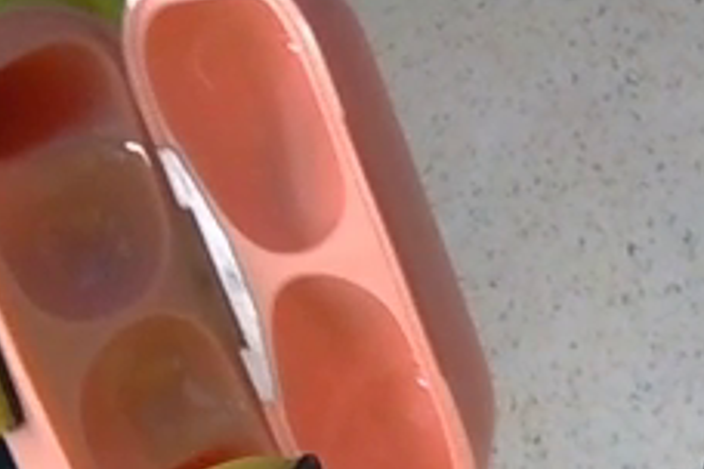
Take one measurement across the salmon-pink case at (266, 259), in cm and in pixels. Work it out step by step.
Actual size ≈ 4.0 cm
Edges: (5, 357), (424, 200)
Apparent size = sqrt((424 - 5)^2 + (357 - 200)^2) = 447 px
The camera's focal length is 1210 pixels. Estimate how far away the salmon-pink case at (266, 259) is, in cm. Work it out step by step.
Distance from the camera = focal length * actual size / apparent size = 1210 * 4.0 / 447 = 10.8 cm
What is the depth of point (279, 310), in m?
0.117
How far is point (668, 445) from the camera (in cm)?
35.6
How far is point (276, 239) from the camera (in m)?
0.115
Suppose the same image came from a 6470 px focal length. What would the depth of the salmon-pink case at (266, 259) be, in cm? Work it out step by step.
Distance from the camera = focal length * actual size / apparent size = 6470 * 4.0 / 447 = 57.9 cm
